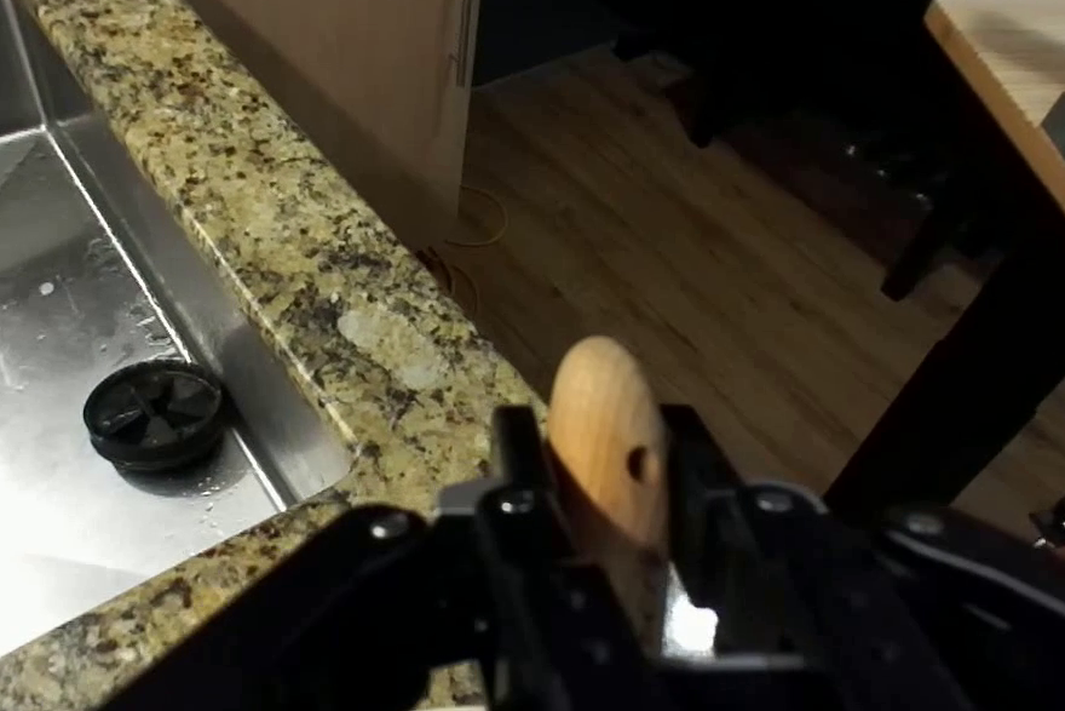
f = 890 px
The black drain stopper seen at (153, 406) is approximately 0.085 meters in width.
